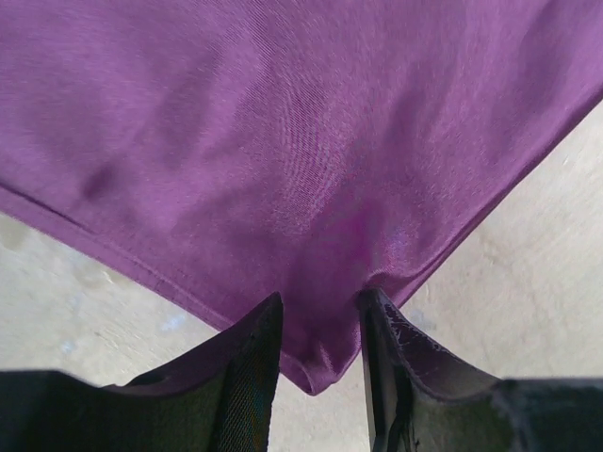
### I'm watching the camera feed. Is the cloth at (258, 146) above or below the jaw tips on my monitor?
above

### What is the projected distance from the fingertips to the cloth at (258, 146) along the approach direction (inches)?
about 1.1 in

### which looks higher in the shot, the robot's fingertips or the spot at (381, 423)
the robot's fingertips

